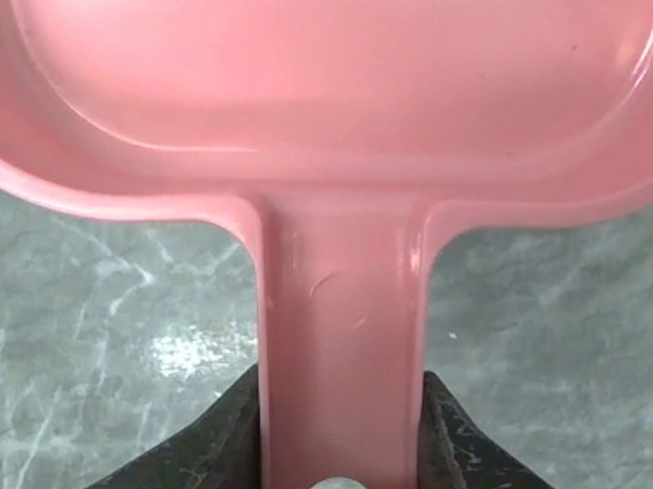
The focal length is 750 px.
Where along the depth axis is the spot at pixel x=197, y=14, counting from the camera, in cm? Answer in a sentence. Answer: From where the picture was taken, the spot at pixel x=197, y=14 is about 13.5 centimetres away.
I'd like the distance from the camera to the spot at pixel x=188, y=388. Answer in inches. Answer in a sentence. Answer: The z-distance from the camera to the spot at pixel x=188, y=388 is 12.3 inches.
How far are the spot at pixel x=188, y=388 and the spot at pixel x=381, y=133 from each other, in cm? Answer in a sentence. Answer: The distance of the spot at pixel x=188, y=388 from the spot at pixel x=381, y=133 is about 20.3 centimetres.
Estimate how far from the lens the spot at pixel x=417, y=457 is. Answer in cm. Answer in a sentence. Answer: The spot at pixel x=417, y=457 is at a depth of 11.3 centimetres.
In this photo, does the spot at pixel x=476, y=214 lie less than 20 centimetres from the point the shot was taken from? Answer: Yes
